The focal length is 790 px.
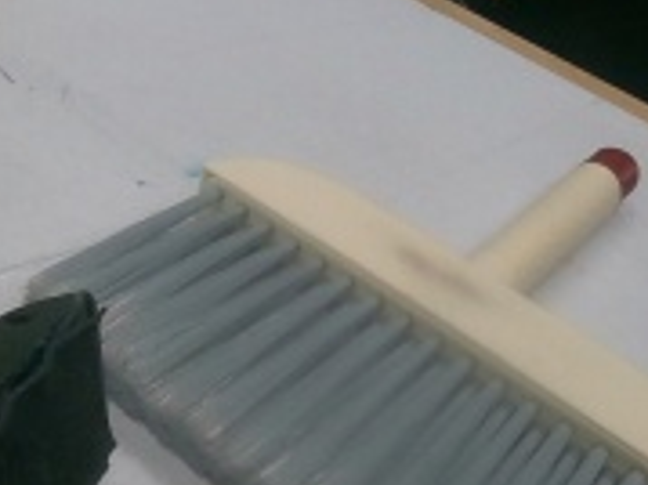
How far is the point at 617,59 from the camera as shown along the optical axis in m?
1.82

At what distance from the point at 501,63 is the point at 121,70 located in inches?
8.86

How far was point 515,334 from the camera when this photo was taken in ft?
0.66

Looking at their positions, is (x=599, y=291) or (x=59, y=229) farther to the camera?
(x=599, y=291)

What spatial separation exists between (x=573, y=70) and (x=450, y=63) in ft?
0.52

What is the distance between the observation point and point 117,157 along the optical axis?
263 mm

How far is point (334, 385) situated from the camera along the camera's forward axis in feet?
0.60

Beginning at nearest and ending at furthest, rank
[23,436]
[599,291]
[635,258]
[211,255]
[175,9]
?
[23,436]
[211,255]
[599,291]
[635,258]
[175,9]

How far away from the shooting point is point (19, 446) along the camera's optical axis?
0.07 meters

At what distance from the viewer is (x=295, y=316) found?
19.7 cm

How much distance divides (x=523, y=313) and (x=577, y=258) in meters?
0.09

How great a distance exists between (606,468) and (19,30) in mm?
270

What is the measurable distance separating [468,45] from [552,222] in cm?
21.4

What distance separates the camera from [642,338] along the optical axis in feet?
0.85

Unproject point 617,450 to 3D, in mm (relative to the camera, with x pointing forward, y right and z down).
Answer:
(180, 69, 49)

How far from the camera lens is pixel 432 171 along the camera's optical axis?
317 millimetres

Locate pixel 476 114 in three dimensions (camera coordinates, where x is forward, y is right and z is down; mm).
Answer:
(378, 72, -60)

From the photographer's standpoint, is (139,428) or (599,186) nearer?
(139,428)

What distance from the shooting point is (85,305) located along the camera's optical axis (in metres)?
0.10

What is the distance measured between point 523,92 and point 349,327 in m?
0.26

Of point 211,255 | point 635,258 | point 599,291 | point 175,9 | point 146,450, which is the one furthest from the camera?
point 175,9

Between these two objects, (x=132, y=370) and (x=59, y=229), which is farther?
(x=59, y=229)

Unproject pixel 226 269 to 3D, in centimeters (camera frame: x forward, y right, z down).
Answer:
(20.7, -2.5, 0.7)
